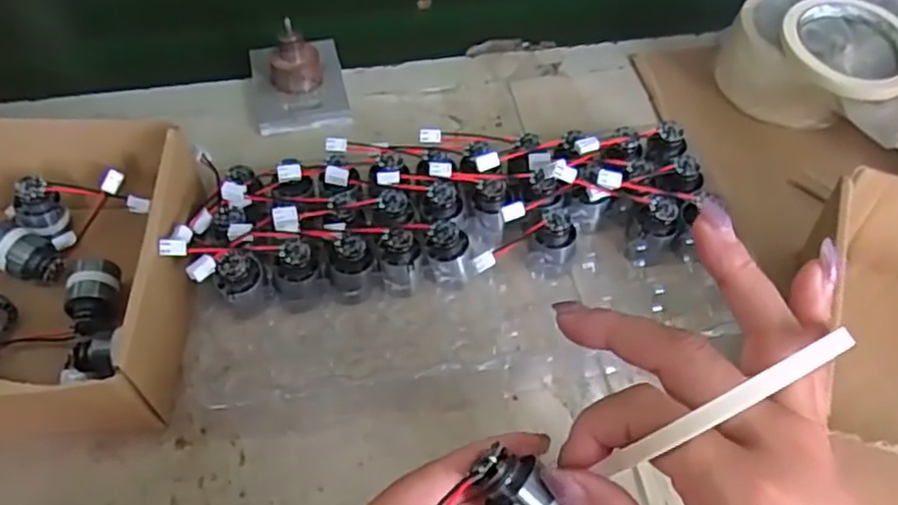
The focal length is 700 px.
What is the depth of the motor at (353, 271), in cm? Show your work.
Edge pixels: (349, 232), (353, 303)
True size: about 4.3 cm
Size in the image = sqrt((353 - 349)^2 + (303 - 232)^2) = 71 px
Depth = focal length * true size / size in the image = 700 * 4.3 / 71 = 42.4 cm
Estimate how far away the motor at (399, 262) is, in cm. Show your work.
Edge pixels: (398, 228), (404, 296)
True size: about 4.2 cm
Size in the image = sqrt((404 - 398)^2 + (296 - 228)^2) = 68 px
Depth = focal length * true size / size in the image = 700 * 4.2 / 68 = 43.2 cm
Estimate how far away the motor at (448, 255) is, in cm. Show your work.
Edge pixels: (448, 220), (448, 282)
True size: about 3.9 cm
Size in the image = 282 - 220 = 62 px
Depth = focal length * true size / size in the image = 700 * 3.9 / 62 = 44.0 cm
